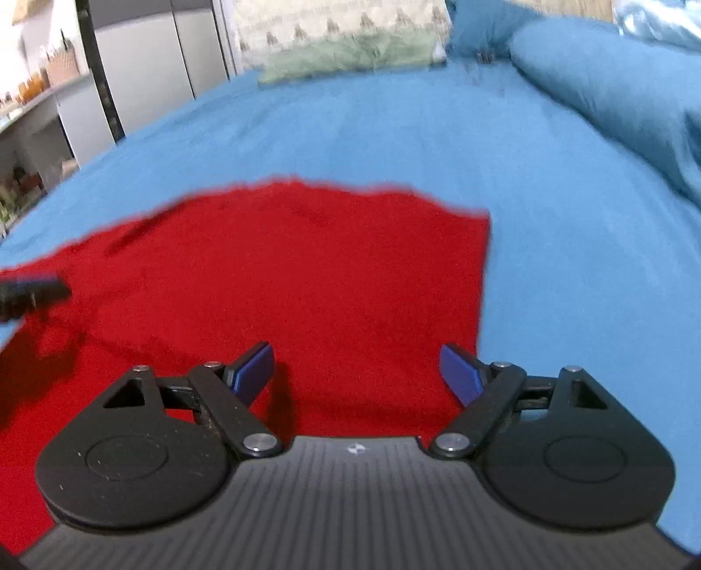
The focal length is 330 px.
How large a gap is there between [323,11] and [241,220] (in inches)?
56.56

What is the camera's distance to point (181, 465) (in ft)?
0.154

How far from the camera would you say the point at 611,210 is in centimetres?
24.7

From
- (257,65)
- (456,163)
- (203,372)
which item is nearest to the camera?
(203,372)

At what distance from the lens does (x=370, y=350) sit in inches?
6.95

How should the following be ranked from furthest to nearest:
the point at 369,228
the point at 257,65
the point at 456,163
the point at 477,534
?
the point at 257,65
the point at 456,163
the point at 369,228
the point at 477,534

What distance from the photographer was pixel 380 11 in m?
1.079

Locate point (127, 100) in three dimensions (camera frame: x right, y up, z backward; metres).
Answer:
(-0.900, 0.703, -0.906)

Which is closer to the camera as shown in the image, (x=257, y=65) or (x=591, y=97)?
(x=591, y=97)

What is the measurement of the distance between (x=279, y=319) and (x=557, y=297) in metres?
0.185

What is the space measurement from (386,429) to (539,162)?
35.5 centimetres

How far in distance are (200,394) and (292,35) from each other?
1.677 m

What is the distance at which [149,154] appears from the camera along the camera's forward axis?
61.4cm

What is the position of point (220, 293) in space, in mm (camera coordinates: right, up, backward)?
(-99, -11, -226)

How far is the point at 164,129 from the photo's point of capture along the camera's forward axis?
0.770 meters

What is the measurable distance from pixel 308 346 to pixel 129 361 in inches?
5.25

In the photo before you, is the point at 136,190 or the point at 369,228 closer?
the point at 369,228

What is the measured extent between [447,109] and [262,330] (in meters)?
0.535

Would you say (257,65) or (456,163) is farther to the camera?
(257,65)

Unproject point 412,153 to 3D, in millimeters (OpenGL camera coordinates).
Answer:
(73, 160, -391)

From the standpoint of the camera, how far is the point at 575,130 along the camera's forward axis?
15.71 inches

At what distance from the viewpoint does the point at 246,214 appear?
12.06 inches

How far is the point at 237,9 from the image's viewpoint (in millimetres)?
1170
